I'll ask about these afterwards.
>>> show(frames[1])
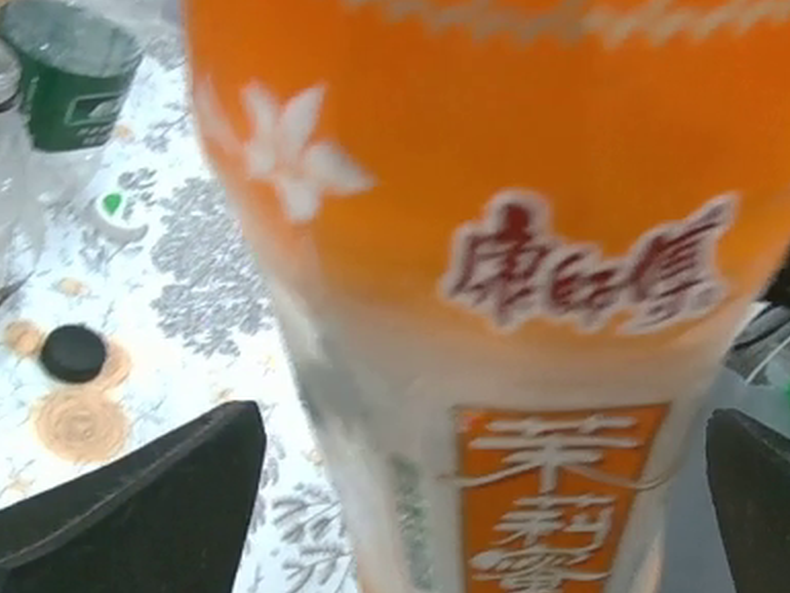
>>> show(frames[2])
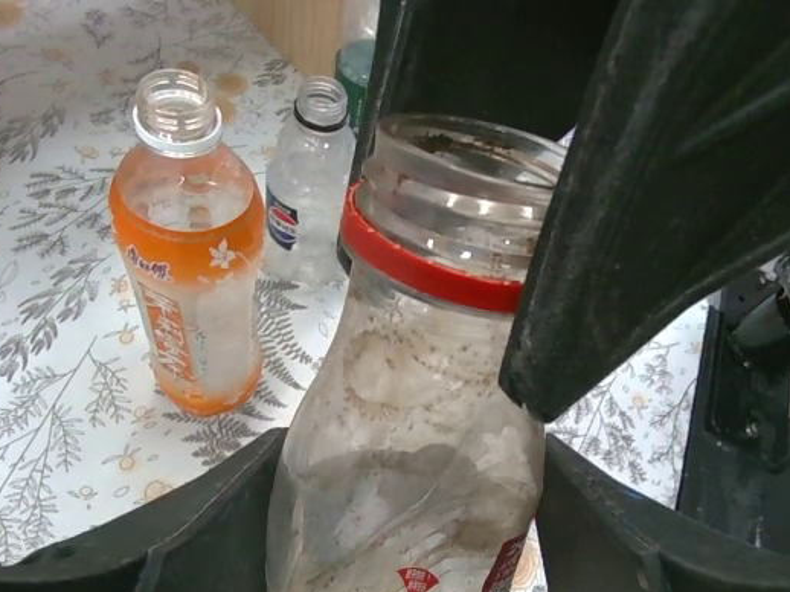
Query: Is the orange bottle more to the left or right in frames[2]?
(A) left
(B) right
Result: (A) left
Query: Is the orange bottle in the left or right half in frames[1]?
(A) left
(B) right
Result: (B) right
